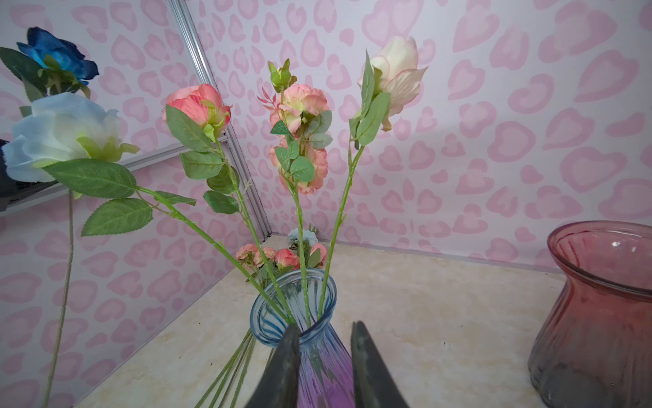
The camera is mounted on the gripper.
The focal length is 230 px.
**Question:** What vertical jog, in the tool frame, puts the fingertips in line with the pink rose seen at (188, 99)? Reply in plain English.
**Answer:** The up/down move of the end effector in its own frame that lines it up with the pink rose seen at (188, 99) is 6.9 centimeters up.

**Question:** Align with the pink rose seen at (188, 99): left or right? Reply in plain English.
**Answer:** The lateral correction needed for the pink rose seen at (188, 99) is to the left.

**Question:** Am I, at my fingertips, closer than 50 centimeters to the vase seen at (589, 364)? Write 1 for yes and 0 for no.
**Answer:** 1

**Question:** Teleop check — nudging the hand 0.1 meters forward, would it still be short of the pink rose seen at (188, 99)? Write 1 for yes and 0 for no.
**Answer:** 1

